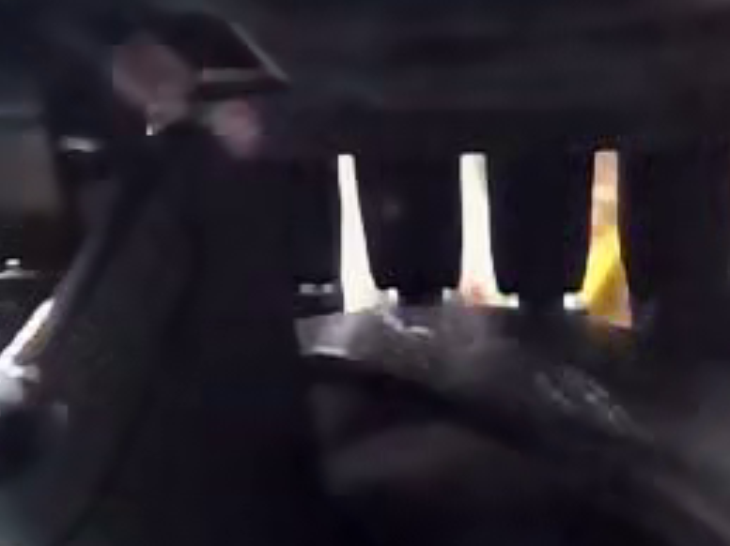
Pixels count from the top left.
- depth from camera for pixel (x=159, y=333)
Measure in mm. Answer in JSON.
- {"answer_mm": 59}
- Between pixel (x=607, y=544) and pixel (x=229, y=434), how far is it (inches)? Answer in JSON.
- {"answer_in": 1.5}
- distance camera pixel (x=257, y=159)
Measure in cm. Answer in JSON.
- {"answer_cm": 6.8}
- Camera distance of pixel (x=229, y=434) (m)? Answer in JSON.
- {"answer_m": 0.065}
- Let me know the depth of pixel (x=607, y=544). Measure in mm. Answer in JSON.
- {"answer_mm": 78}
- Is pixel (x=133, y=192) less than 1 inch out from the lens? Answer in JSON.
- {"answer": false}
